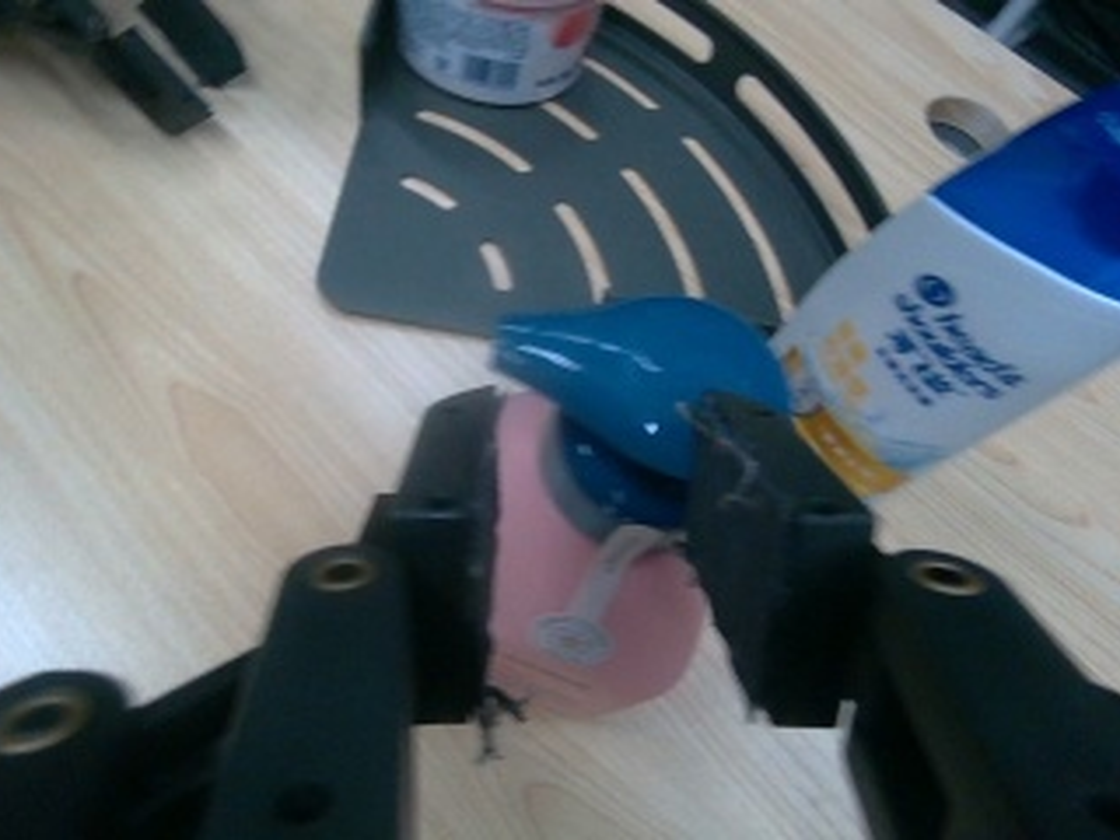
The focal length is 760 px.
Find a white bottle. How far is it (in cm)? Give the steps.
Pixel: (1065, 250)
Endpoints: (966, 171), (1085, 373)
Span in the image = sqrt((1085 - 966)**2 + (373 - 171)**2) = 234 px
Physical span ~ 5.0 cm
Depth = focal length * physical span / span in the image = 760 * 5.0 / 234 = 16.2 cm
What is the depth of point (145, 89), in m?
0.28
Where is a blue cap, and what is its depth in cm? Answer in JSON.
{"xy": [1118, 190], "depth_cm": 13.7}
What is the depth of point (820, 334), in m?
0.21
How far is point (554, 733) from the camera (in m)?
0.23
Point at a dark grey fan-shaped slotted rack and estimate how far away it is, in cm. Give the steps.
Pixel: (621, 190)
Endpoints: (351, 168), (862, 168)
Span in the image = 862 - 351 = 511 px
Physical span ~ 21.0 cm
Depth = focal length * physical span / span in the image = 760 * 21.0 / 511 = 31.2 cm
